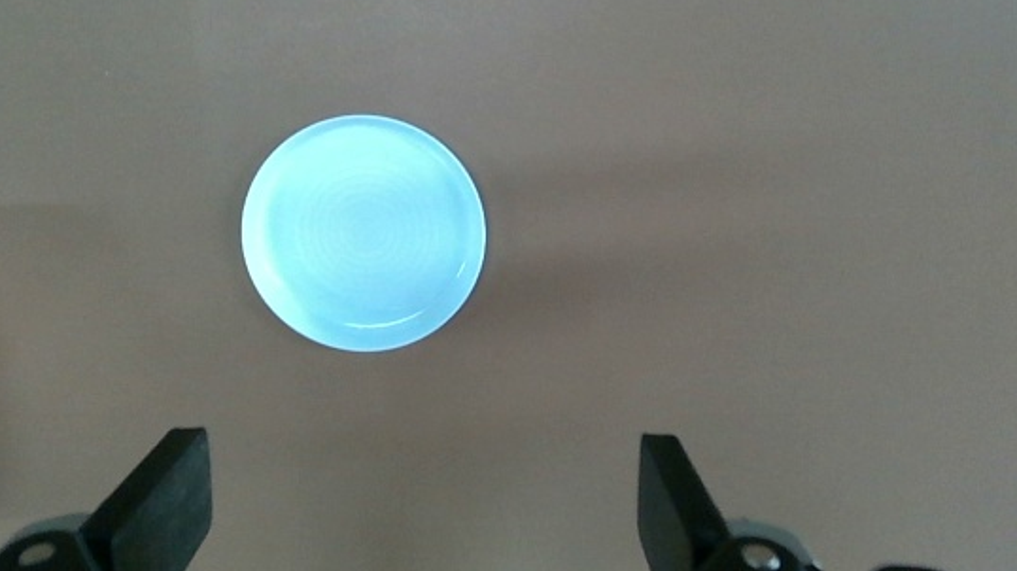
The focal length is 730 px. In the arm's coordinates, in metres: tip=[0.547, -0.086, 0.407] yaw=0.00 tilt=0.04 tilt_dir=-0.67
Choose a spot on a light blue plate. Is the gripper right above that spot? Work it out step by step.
Light blue plate: at (365, 214)
Where the gripper would land: (445, 188)
Error right in the image ≈ -0.063 m
Error up in the image ≈ -0.020 m
Image right, in the arm's axes = (cos(yaw), sin(yaw)) = (cos(0.00), sin(0.00)) = (1.000, 0.000)
Image up, in the arm's axes = (-sin(yaw), cos(yaw)) = (0.000, 1.000)
Move = error right × image right + error up × image up = -0.063 × (1.000, 0.000) + (-0.020) × (0.000, 1.000) = (-0.063, -0.020) m
Goal = tip + move = (0.547, -0.086) + (-0.063, -0.020) = (0.484, -0.106) m
Distance to move = √((-0.063)² + (-0.020)²) = 0.066 m
Lined up (within 0.02 m)? 0.066 ≥ 0.02, so no
